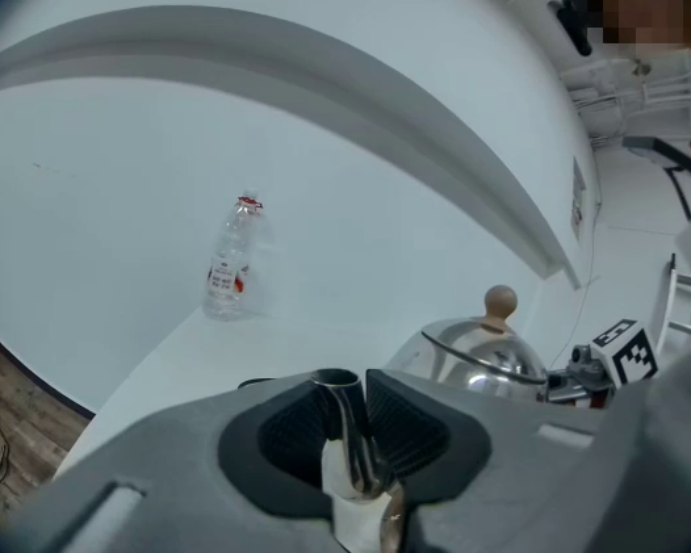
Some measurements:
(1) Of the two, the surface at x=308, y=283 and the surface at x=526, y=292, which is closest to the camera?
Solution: The surface at x=308, y=283, I think.
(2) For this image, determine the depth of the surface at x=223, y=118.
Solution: 40.1 centimetres, roughly.
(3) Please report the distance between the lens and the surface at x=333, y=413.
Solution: About 9.4 centimetres from the camera.
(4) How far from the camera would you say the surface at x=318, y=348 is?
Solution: 48.6 centimetres from the camera.
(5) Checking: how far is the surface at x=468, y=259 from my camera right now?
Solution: It's roughly 73.9 centimetres from the lens.
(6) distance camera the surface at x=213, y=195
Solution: Close to 43.9 centimetres.
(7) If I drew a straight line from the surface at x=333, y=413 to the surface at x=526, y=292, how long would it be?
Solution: I'd say 143.4 centimetres.
